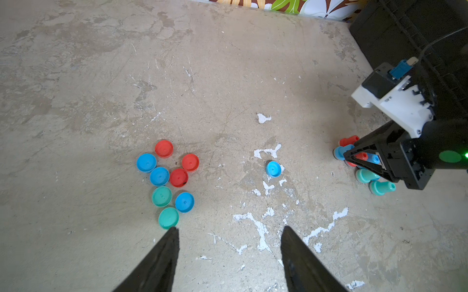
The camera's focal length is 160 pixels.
Measured from the fingertips, the small round blue plastic cap at (147, 160) is 19.1 cm away.
